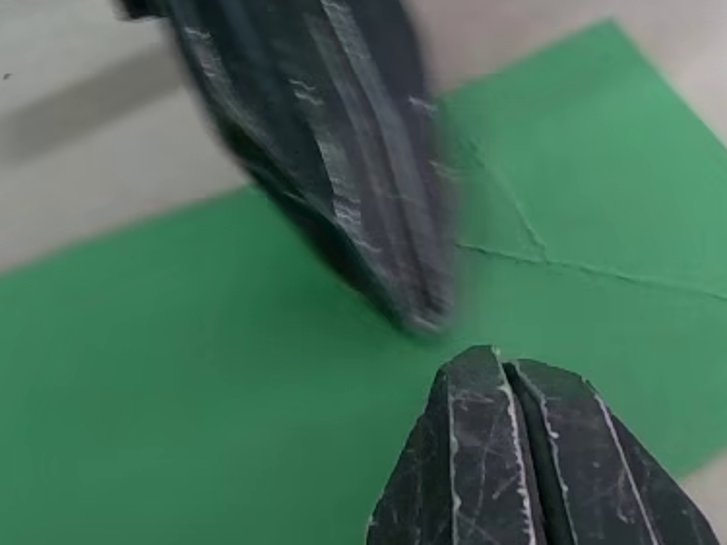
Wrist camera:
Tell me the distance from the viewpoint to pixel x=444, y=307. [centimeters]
It's roughly 10.3 centimeters from the lens.
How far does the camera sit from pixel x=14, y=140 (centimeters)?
About 14.8 centimeters.
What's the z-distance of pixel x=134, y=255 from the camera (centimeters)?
About 13.0 centimeters from the camera.
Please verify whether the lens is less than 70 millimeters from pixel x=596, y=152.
Nope.
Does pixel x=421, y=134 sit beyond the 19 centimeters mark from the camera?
Nope.
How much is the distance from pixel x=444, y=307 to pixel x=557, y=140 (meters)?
That's roughly 0.042 meters.
